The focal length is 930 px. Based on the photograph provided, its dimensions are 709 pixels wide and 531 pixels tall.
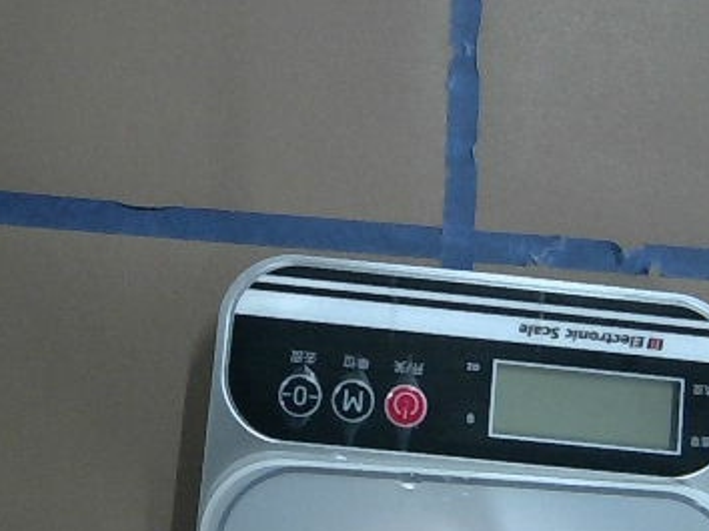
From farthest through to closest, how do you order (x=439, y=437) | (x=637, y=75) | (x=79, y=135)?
(x=637, y=75)
(x=79, y=135)
(x=439, y=437)

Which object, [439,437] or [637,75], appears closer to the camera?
[439,437]

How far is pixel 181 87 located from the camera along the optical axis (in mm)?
283

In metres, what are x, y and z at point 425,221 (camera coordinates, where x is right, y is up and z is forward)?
(0.021, 0.013, 0.285)

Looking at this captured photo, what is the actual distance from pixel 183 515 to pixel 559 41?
7.27 inches

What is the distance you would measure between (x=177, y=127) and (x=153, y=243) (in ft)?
0.118

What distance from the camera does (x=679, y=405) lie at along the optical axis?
26.4 centimetres

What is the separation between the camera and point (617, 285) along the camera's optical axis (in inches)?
11.35

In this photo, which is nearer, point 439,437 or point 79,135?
point 439,437

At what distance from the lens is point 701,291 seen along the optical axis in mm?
291

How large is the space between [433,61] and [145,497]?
157 millimetres

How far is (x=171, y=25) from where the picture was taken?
286 millimetres

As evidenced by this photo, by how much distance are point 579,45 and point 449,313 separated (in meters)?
0.100

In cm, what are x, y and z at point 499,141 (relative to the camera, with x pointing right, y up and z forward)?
(4.4, 3.8, 29.1)

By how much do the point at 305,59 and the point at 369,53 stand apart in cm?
2.0

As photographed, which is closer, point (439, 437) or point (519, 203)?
point (439, 437)

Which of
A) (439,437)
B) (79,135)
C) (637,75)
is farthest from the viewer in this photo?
(637,75)

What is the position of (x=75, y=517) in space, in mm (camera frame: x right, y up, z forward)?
(-80, -72, 259)

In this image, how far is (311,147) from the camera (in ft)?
0.933

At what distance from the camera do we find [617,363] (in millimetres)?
263

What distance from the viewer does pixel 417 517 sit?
0.779 feet

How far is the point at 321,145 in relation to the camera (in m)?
0.285

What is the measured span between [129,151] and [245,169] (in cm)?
3.5
